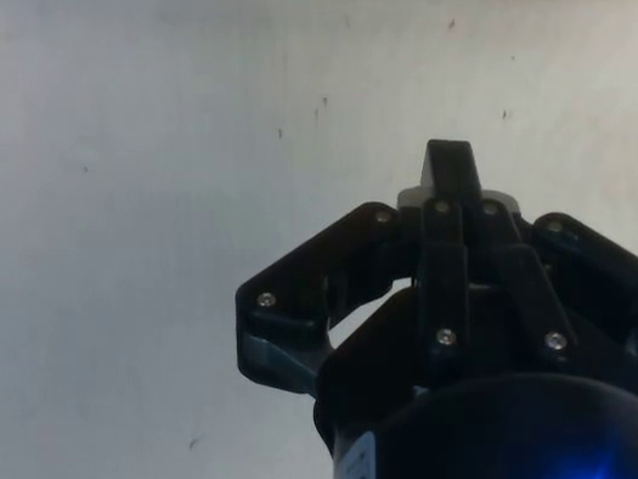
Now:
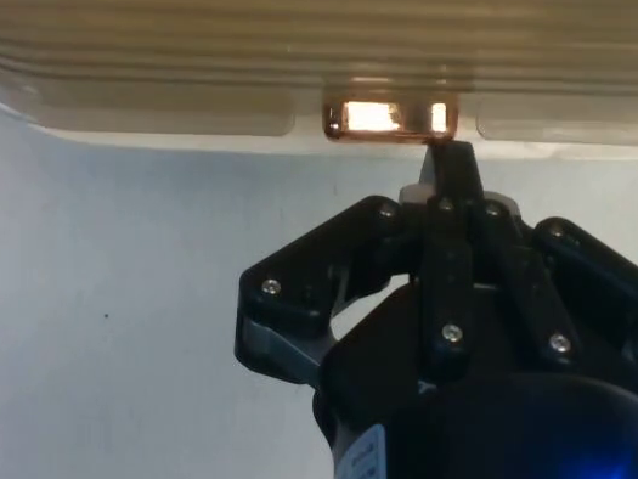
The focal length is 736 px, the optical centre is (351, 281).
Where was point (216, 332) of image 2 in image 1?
[203, 189]
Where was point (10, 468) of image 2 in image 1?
out of view
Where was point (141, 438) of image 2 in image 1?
[123, 305]
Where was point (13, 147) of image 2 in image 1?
out of view
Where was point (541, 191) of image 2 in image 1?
[582, 25]
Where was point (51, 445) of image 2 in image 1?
[24, 311]
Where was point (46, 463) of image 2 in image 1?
[20, 331]
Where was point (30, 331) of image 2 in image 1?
out of view
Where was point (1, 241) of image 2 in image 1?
out of view
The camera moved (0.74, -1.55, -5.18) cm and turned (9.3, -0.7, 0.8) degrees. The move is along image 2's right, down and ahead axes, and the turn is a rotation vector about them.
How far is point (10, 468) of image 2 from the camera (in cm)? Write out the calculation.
Same point in image 1: out of view, so can't triangulate
Depth ≈ 53.6 cm
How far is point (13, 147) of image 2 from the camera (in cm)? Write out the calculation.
Same point in image 1: out of view, so can't triangulate
Depth ≈ 44.4 cm
